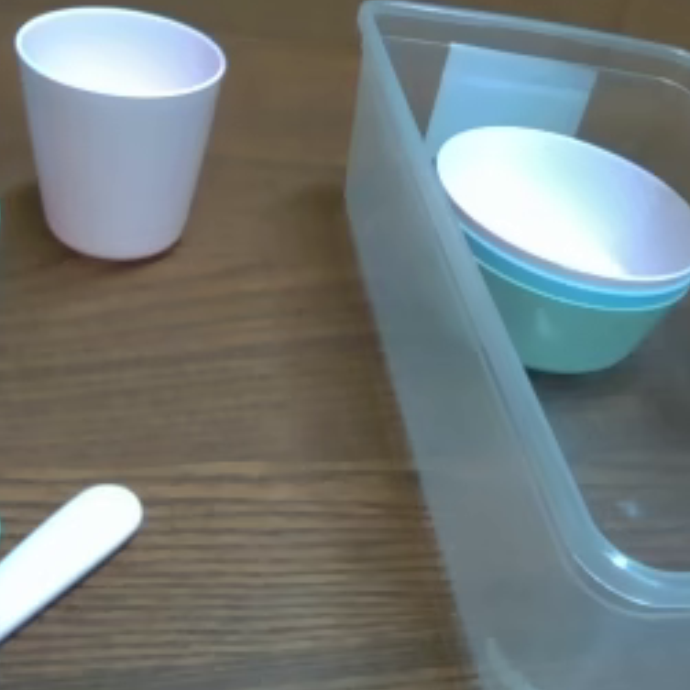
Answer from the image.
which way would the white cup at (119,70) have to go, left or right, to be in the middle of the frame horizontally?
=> right
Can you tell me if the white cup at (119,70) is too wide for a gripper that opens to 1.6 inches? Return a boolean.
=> true
